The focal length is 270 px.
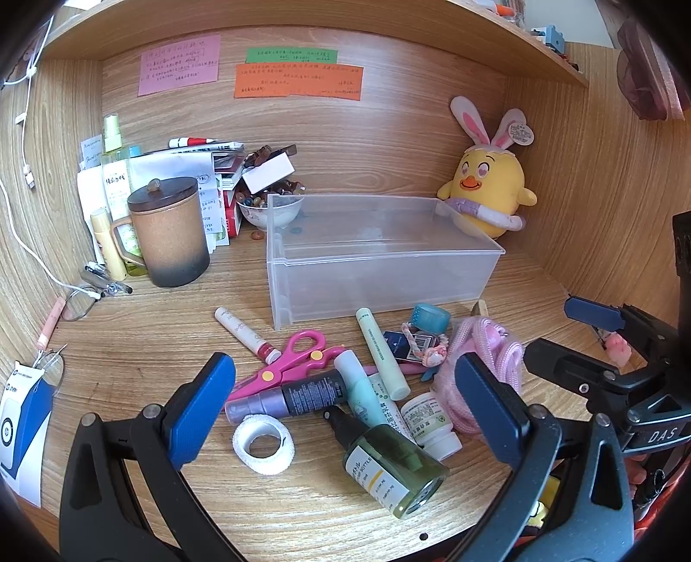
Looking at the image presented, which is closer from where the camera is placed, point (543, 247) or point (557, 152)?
point (557, 152)

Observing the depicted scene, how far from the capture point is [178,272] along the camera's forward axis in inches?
10.40

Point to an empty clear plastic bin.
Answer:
(380,255)

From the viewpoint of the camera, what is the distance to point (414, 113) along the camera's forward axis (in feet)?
1.338

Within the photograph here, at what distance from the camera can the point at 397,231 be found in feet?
1.315

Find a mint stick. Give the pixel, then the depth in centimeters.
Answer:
(382,352), 20.3 centimeters

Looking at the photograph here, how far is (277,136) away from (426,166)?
28.9cm

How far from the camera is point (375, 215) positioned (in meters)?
0.375

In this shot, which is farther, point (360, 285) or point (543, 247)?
point (543, 247)

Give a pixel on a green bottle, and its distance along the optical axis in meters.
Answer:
[393,467], 0.110 meters

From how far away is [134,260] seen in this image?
0.256m

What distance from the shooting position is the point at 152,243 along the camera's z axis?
231mm

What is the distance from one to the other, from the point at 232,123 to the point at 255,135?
4.7cm

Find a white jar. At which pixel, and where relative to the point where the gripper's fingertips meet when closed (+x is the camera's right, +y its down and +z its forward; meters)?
(432, 424), offset (0.058, 0.061, 0.020)

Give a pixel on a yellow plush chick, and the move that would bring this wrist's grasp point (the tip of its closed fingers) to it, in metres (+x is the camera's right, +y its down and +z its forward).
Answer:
[488,190], offset (0.240, -0.183, 0.249)

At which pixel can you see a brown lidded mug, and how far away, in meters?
(169,234), 0.235 meters

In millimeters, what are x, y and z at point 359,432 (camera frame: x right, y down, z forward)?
(9, 96, 146)

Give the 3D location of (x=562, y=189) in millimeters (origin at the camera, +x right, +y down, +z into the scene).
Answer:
(379, -157, 326)

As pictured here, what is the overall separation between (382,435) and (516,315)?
0.845 feet

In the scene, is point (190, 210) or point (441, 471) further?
point (190, 210)

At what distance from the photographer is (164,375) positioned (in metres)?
0.183

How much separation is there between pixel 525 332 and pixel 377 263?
209 millimetres

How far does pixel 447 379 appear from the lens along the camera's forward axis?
177mm
